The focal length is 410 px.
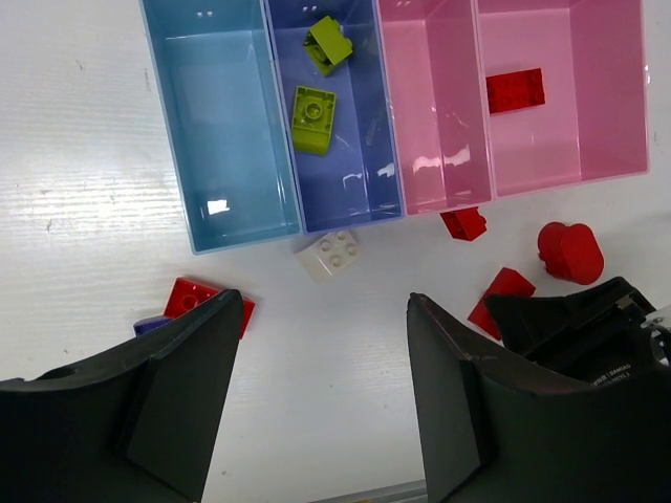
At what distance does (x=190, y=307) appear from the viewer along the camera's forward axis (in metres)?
0.32

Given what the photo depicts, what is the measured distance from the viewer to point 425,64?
356mm

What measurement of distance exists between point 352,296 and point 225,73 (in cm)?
21.1

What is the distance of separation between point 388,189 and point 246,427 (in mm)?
240

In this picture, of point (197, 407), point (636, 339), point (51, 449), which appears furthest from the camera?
point (636, 339)

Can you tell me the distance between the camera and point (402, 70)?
352 millimetres

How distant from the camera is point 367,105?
319 millimetres

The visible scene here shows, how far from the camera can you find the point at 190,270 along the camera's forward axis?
33.5cm

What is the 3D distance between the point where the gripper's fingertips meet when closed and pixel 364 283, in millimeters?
224

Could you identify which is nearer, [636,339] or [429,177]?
[636,339]

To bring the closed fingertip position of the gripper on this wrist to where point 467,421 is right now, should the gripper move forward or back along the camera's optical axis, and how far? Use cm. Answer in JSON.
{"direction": "back", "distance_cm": 7.3}

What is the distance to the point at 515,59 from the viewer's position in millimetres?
374

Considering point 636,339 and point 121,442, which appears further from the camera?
point 636,339

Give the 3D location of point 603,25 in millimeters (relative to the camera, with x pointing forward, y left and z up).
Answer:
(354, -232, 199)

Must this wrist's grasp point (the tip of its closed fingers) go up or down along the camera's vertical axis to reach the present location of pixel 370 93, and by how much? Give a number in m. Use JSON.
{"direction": "up", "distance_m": 0.138}

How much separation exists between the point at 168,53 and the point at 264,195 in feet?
0.42

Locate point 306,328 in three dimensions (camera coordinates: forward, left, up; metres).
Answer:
(0.364, 0.025, -0.065)

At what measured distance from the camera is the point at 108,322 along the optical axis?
32.5 centimetres

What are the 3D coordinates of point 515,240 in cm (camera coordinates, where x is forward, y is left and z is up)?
(40.2, -17.6, 1.5)

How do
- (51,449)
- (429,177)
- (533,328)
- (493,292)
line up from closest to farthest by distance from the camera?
(51,449) < (533,328) < (429,177) < (493,292)

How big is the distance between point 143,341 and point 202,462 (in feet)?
0.13

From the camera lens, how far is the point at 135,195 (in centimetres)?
31.9

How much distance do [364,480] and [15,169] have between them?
1.303 feet

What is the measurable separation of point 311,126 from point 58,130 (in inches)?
7.40

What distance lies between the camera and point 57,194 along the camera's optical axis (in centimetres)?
30.6

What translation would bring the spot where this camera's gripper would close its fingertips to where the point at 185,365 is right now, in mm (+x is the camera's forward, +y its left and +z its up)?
(-50, 30, -10)

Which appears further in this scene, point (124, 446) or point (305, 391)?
point (305, 391)
